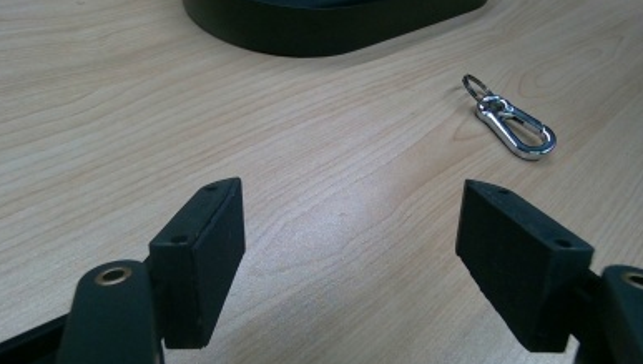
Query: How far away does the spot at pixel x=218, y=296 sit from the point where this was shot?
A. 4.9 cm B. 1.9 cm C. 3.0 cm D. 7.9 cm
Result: D
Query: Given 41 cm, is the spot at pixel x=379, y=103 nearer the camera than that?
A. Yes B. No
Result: A
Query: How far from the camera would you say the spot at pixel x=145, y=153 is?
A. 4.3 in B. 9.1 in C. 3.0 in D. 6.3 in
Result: D
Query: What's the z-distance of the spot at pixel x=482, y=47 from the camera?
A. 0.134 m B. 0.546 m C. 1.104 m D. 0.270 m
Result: D
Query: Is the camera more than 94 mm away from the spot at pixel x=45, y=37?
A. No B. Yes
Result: B
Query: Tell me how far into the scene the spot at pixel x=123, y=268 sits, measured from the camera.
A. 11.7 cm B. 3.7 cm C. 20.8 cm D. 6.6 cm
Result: D
